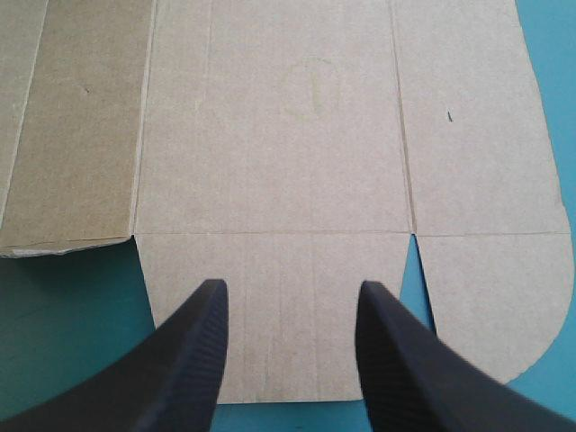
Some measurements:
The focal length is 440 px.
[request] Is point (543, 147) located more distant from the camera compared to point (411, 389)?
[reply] Yes.
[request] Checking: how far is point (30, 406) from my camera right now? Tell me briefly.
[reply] Approximately 26.3 centimetres.
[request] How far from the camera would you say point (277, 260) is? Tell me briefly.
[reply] Somewhere near 28.5 centimetres.
